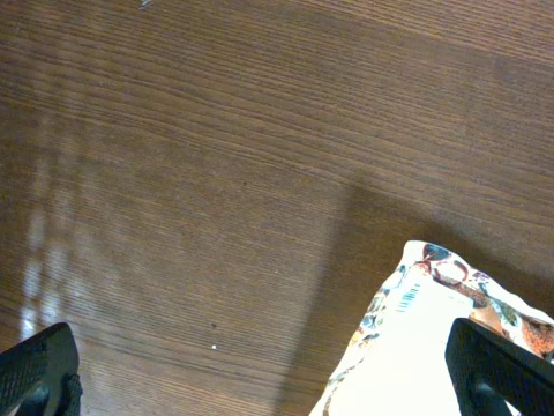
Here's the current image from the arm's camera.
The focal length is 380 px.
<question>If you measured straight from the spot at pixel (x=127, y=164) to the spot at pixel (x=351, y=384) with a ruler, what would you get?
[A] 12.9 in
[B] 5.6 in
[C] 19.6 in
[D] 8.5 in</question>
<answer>D</answer>
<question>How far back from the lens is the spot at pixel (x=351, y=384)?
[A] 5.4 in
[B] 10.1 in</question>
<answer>B</answer>
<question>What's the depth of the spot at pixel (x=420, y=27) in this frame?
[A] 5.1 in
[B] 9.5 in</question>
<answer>B</answer>
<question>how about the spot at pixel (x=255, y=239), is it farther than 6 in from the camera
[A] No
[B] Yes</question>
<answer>B</answer>
